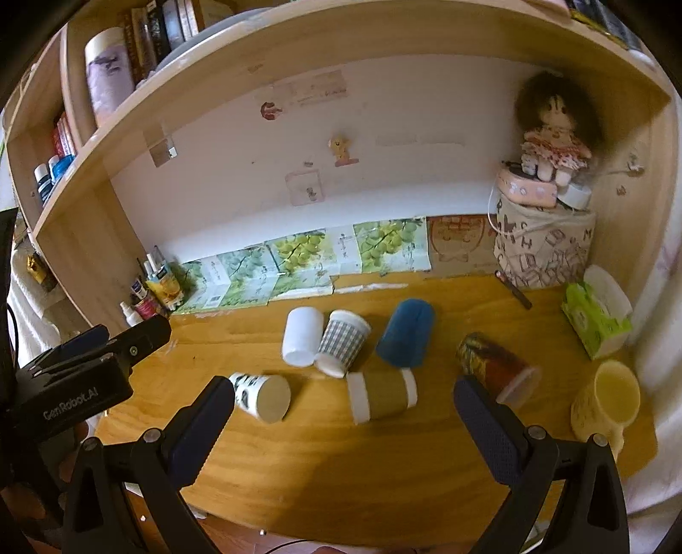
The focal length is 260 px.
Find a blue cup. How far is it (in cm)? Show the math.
Position in the image: (406, 333)
Endpoints: (388, 323), (428, 343)
Size in pixels = √((428 - 388)² + (343 - 323)²) = 45 px
True size ≈ 6.8 cm
Distance from the camera = focal length × true size / size in pixels = 260 × 6.8 / 45 = 39.3 cm
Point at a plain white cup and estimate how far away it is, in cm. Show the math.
Position in the image: (301, 337)
Endpoints: (296, 367), (309, 307)
Size in pixels = √((309 - 296)² + (367 - 307)²) = 61 px
True size ≈ 10.4 cm
Distance from the camera = focal length × true size / size in pixels = 260 × 10.4 / 61 = 44.3 cm
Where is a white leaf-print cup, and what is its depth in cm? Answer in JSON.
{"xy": [261, 397], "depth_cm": 32.5}
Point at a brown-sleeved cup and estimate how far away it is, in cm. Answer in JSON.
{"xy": [382, 396], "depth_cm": 30.0}
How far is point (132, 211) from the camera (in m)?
0.532
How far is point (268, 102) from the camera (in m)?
0.371
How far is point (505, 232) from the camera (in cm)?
42.5
